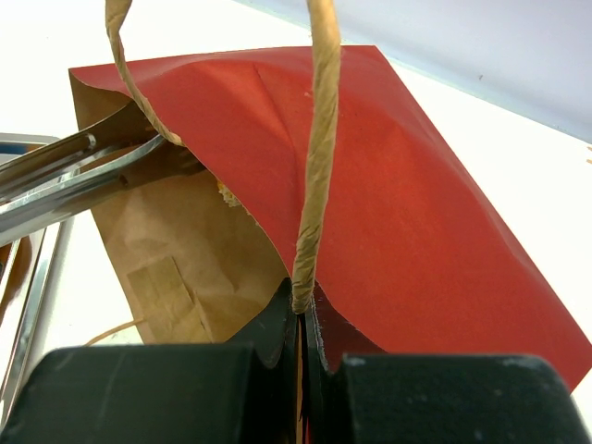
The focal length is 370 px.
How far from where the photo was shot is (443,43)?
448 mm

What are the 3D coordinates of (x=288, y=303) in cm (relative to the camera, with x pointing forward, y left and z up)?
(11.0, 0.5, -2.3)

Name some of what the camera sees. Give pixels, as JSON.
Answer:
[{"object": "tan string handle", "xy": [319, 139]}]

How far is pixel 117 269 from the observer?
311mm

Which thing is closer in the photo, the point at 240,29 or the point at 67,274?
the point at 67,274

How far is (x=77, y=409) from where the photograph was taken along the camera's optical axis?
0.030m

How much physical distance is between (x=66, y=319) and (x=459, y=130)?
47.8 centimetres

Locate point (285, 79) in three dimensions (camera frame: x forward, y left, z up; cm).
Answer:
(17.3, 0.9, 7.1)

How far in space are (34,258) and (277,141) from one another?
0.319 m

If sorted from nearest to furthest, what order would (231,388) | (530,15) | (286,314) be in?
(231,388) < (286,314) < (530,15)

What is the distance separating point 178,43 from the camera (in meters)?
0.458

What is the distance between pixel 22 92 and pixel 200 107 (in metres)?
0.389

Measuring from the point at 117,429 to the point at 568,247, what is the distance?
49.4cm

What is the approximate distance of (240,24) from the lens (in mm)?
478

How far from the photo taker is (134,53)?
44.6 cm

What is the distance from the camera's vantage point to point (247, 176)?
146 mm

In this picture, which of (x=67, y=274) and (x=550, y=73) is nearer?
(x=67, y=274)

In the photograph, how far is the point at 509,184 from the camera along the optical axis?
43.0 cm
